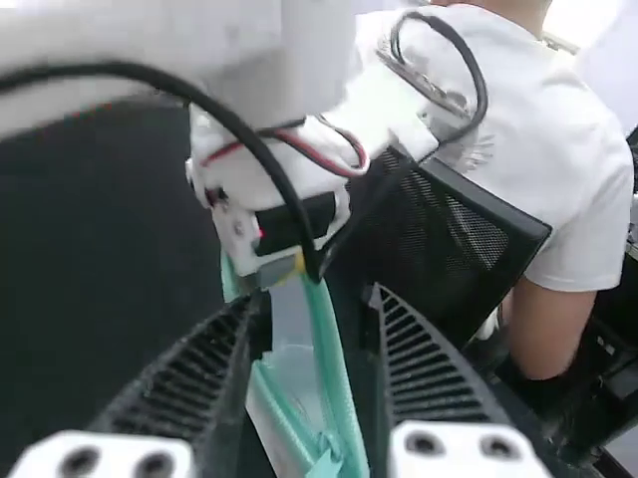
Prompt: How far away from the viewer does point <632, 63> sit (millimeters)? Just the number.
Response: 1688

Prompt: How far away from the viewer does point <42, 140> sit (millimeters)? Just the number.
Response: 510

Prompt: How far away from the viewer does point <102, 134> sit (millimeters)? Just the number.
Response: 568

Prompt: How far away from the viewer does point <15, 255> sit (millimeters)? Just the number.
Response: 377

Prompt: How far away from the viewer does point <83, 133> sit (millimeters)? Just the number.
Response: 552

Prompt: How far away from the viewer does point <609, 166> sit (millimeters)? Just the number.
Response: 500

